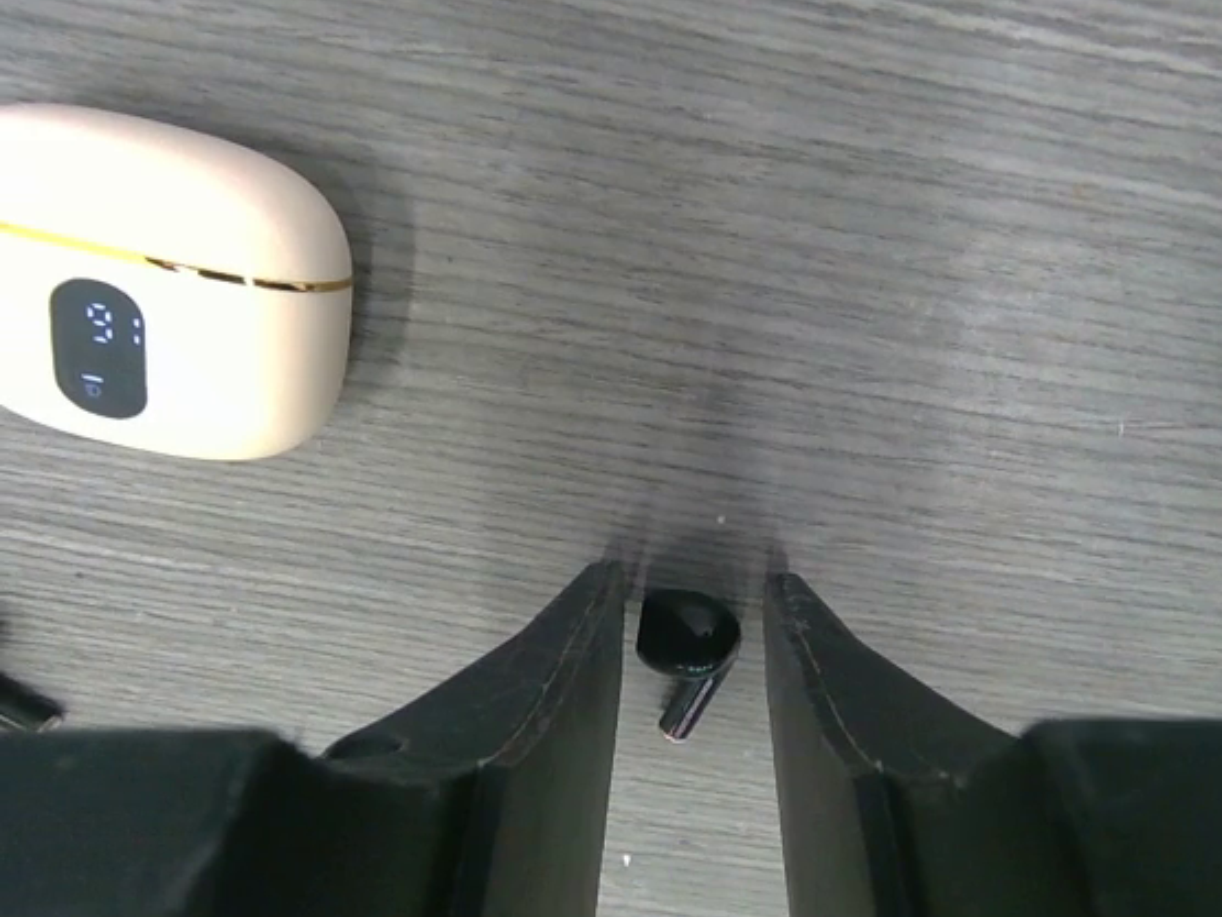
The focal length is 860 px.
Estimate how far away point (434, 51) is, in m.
0.120
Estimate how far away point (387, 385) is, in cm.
13.8
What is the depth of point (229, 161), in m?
0.110
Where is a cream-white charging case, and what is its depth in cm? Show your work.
Pixel: (179, 271)
Edge pixels: (175, 128), (175, 454)
Span in the image = 454 - 128 = 326 px
Actual span ≈ 4.3 cm
Distance from the camera = focal length × actual span / span in the image = 860 × 4.3 / 326 = 11.3 cm
